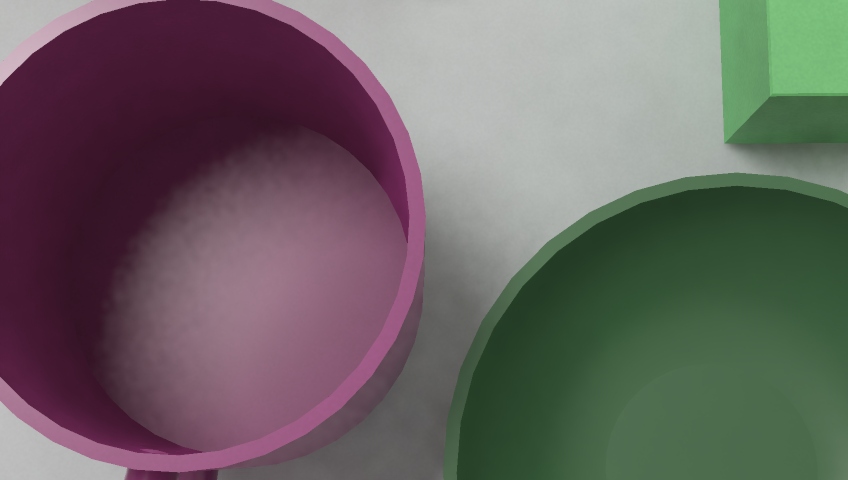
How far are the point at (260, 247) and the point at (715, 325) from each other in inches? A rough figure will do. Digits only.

4

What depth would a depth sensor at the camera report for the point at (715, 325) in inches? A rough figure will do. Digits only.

14

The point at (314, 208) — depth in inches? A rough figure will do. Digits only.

14

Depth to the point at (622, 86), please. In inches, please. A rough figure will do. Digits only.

15

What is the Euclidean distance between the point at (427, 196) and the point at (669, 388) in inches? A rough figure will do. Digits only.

3

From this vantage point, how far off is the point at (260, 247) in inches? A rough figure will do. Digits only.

14

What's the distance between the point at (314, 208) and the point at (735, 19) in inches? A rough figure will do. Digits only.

4

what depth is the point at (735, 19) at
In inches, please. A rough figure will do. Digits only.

14

